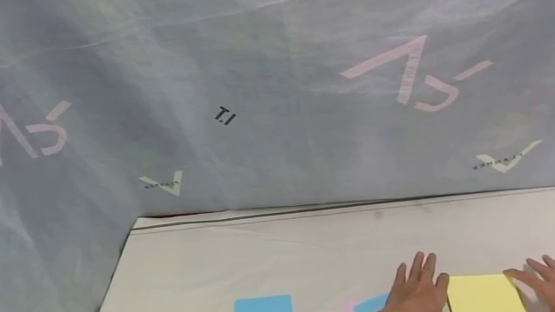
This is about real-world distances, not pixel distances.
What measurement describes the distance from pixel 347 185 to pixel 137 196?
0.443 m

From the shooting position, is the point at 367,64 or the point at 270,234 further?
the point at 270,234

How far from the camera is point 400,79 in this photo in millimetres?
554

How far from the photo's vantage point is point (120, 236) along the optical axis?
87.2cm

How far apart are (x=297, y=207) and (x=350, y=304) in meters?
0.249

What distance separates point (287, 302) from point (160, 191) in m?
0.361

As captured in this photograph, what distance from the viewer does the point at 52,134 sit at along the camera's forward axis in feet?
2.228

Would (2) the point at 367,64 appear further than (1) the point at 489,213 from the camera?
No

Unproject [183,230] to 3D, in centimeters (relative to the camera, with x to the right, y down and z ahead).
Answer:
(-20.4, 18.0, 89.6)

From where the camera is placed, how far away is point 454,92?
577mm

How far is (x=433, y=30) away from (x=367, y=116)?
6.45 inches

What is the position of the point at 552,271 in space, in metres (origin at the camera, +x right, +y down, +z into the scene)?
(0.413, 0.192, 0.634)

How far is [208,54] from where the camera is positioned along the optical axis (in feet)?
1.815

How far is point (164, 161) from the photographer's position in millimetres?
773

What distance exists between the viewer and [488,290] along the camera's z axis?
939 mm

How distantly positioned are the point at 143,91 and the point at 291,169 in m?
0.295

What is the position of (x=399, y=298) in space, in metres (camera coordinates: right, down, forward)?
(0.174, 0.226, 0.598)

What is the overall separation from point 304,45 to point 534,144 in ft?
1.521

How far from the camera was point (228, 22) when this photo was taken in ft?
1.646

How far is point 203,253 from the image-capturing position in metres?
0.832
